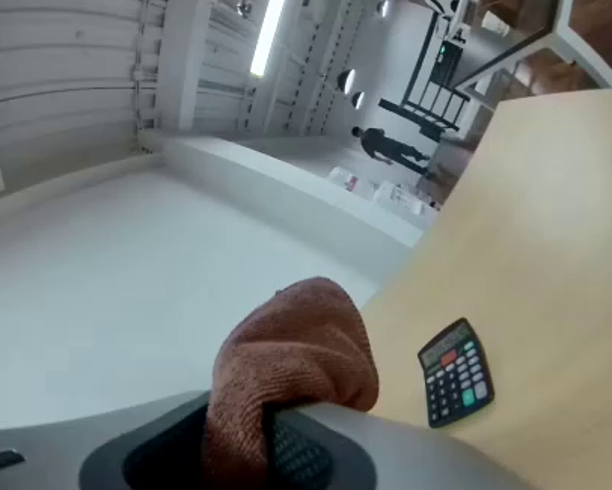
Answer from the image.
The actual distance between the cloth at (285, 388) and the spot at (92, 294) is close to 92.5 centimetres.
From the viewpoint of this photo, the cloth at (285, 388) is 7.8 centimetres away.
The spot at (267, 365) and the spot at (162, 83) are 244.5 centimetres apart.
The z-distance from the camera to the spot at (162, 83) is 156.3 centimetres.
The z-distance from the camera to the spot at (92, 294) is 57.9 centimetres.
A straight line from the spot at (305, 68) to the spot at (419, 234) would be 426.0 centimetres long.
